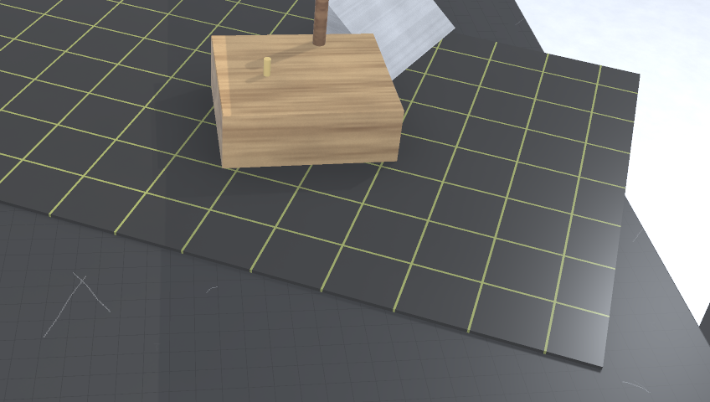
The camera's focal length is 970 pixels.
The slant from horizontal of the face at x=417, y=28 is 36 degrees.
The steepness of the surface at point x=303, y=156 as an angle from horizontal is 90 degrees.
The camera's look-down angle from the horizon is 39 degrees.
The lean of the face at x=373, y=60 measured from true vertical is 90 degrees.
